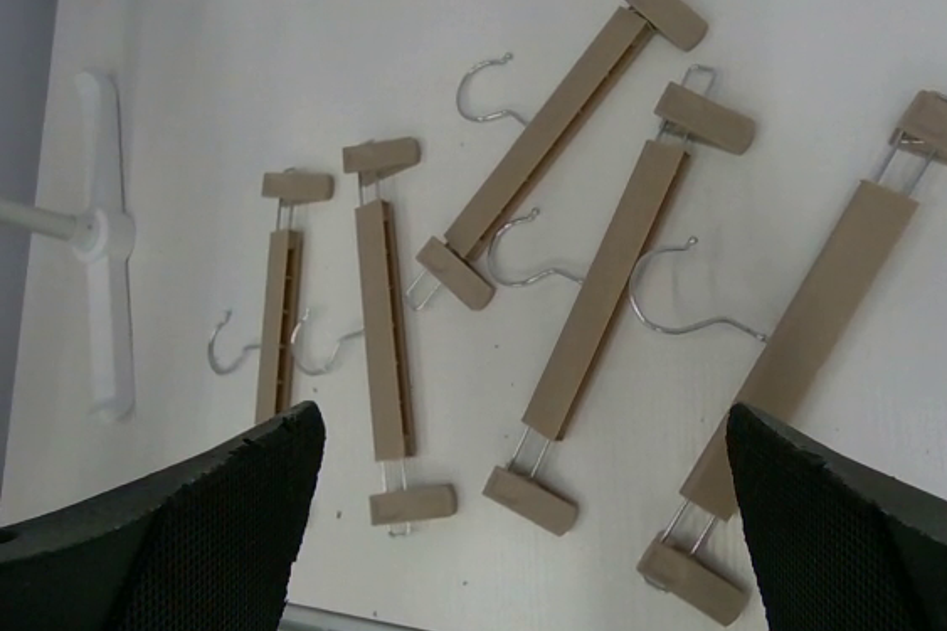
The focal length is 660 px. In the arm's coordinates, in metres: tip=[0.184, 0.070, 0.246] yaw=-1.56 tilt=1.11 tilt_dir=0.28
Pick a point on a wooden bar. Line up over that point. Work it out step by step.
Wooden bar: at (663, 164)
Going straight down, the gripper lands at: (732, 428)
Error right in the picture ≈ -0.028 m
Error up in the picture ≈ 0.151 m
Picture right, in the arm's axes = (cos(yaw), sin(yaw)) = (cos(-1.56), sin(-1.56)) = (0.011, -1.000)
Picture up, in the arm's axes = (-sin(yaw), cos(yaw)) = (1.000, 0.011)
Move = error right × picture right + error up × picture up = -0.028 × (0.011, -1.000) + 0.151 × (1.000, 0.011) = (0.151, 0.030) m
Target = tip + move = (0.184, 0.070) + (0.151, 0.030) = (0.335, 0.100) m
Length of the move = √(0.151² + 0.030²) = 0.154 m
Lined up before the move (within 0.02 m)? 0.154 ≥ 0.02, so no
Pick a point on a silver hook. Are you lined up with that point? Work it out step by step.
Silver hook: at (492, 63)
Going straight down, the gripper lands at: (732, 428)
Error right in the picture ≈ -0.154 m
Error up in the picture ≈ 0.256 m
Picture right, in the arm's axes = (cos(yaw), sin(yaw)) = (cos(-1.56), sin(-1.56)) = (0.011, -1.000)
Picture up, in the arm's axes = (-sin(yaw), cos(yaw)) = (1.000, 0.011)
Move = error right × picture right + error up × picture up = -0.154 × (0.011, -1.000) + 0.256 × (1.000, 0.011) = (0.254, 0.157) m
Target = tip + move = (0.184, 0.070) + (0.254, 0.157) = (0.438, 0.227) m
Length of the move = √(0.254² + 0.157²) = 0.299 m
Lined up (within 0.02 m)? 0.299 ≥ 0.02, so no
